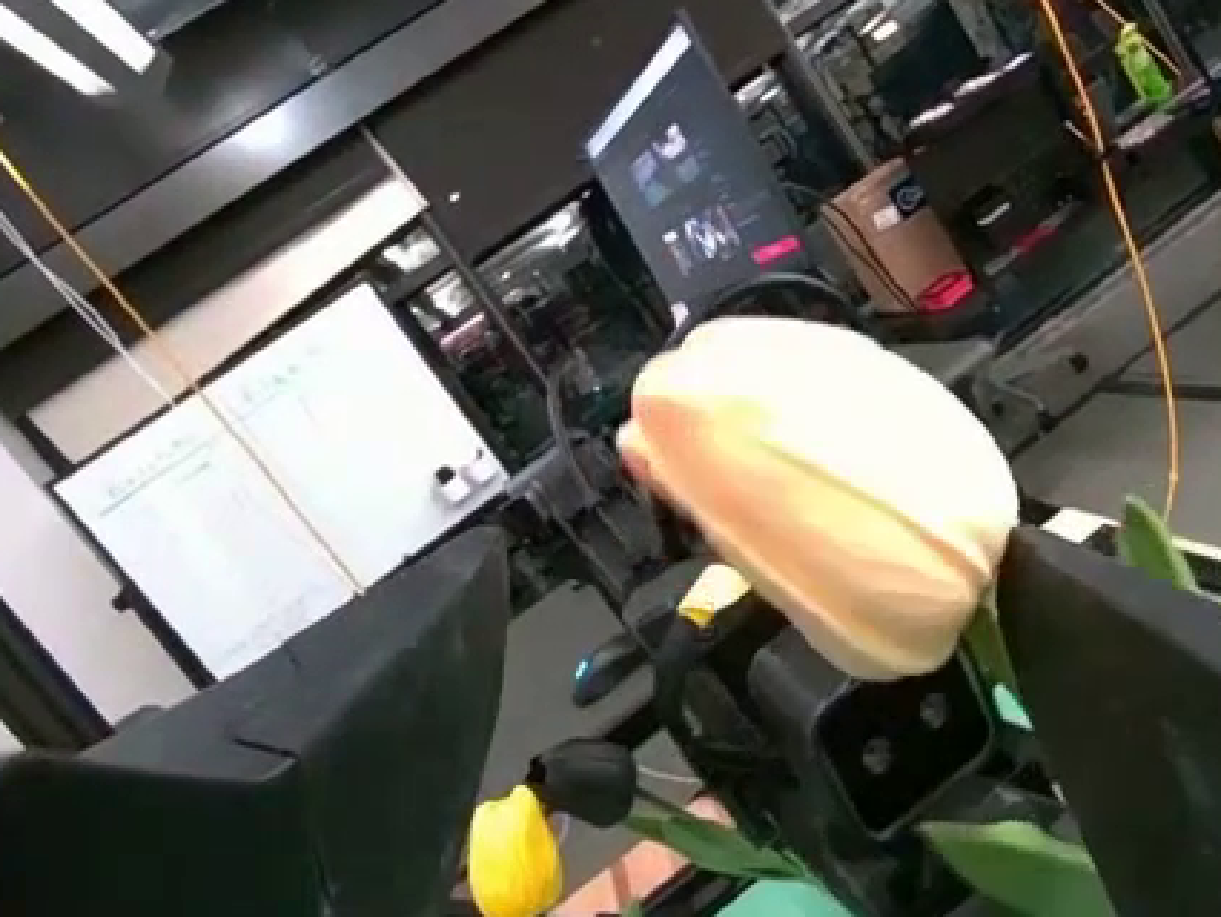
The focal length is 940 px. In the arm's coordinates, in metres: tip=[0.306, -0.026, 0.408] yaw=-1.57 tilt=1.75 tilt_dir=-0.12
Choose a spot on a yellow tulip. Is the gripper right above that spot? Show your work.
Yellow tulip: pixel (824, 459)
Spot straight below the gripper: (776, 564)
Error right in the picture: about 0.011 m
Error up in the picture: about -0.004 m
Picture right, in the arm's axes = (cos(yaw), sin(yaw)) = (cos(-1.57), sin(-1.57)) = (0.001, -1.000)
Picture up, in the arm's axes = (-sin(yaw), cos(yaw)) = (1.000, 0.001)
Move = error right * picture right + error up * picture up = 0.011 * (0.001, -1.000) + (-0.004) * (1.000, 0.001) = (-0.004, -0.011) m
Goal = tip + move = (0.306, -0.026) + (-0.004, -0.011) = (0.302, -0.037) m
Length of the move = sqrt((-0.004)^2 + (-0.011)^2) = 0.012 m
Lined up (within 0.02 m)? 0.012 < 0.02, so yes
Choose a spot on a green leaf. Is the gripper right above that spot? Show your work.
Green leaf: pixel (1016, 863)
Spot straight below the gripper: (776, 564)
Error right in the picture: about -0.001 m
Error up in the picture: about 0.080 m, ignoring height (the point only appears below the landing spot because of the viewpoint)
Picture right, in the arm's axes = (cos(yaw), sin(yaw)) = (cos(-1.57), sin(-1.57)) = (0.001, -1.000)
Picture up, in the arm's axes = (-sin(yaw), cos(yaw)) = (1.000, 0.001)
Move = error right * picture right + error up * picture up = -0.001 * (0.001, -1.000) + 0.080 * (1.000, 0.001) = (0.080, 0.001) m
Goal = tip + move = (0.306, -0.026) + (0.080, 0.001) = (0.386, -0.025) m
Length of the move = sqrt(0.080^2 + 0.001^2) = 0.080 m
Lined up (within 0.02 m)? 0.080 >= 0.02, so no
